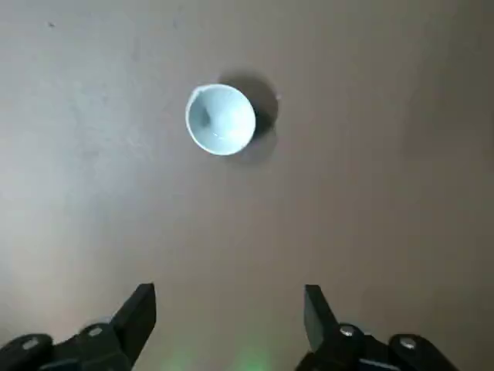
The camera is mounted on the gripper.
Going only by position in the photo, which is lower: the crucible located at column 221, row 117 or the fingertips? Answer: the fingertips
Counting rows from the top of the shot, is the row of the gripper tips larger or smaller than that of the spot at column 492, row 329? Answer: smaller
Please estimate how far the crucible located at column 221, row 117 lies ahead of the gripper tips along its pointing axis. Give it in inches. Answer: 5.9
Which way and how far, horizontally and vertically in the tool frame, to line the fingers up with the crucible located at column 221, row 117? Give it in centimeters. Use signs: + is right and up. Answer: [-1.8, 10.5]
